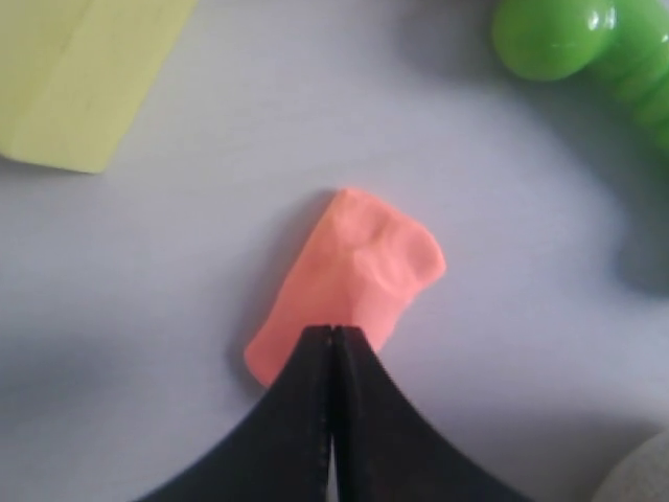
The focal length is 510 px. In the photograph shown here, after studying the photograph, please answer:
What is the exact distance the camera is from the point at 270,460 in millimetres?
66

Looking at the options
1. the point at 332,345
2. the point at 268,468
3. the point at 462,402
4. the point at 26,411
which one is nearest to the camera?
the point at 268,468

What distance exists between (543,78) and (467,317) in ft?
0.25

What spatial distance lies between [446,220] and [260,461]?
0.369 feet

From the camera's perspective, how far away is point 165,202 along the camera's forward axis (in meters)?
0.15

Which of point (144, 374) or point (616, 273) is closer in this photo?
point (144, 374)

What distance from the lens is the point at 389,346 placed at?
162 millimetres

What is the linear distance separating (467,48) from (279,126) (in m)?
0.06

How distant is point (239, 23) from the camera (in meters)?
0.15

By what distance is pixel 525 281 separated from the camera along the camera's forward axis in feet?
0.55

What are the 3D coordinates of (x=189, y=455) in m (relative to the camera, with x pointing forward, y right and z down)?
(0.154, -0.042, 0.067)

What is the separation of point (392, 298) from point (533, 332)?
59mm

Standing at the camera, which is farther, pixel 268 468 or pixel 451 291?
pixel 451 291

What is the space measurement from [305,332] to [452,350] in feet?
0.24

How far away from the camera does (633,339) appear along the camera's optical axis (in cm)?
17.6

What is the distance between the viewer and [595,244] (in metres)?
0.17

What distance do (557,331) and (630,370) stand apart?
3.1 cm

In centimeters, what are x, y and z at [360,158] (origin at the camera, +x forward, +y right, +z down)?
(15.8, 0.8, -2.1)

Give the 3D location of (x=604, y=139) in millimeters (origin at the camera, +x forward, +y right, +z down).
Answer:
(171, 90, -29)

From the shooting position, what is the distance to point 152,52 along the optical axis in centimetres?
13.2

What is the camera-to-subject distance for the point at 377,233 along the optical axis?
5.71 inches

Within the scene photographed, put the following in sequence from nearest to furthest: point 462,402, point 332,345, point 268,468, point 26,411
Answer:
1. point 268,468
2. point 332,345
3. point 26,411
4. point 462,402

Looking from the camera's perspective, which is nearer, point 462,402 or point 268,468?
point 268,468
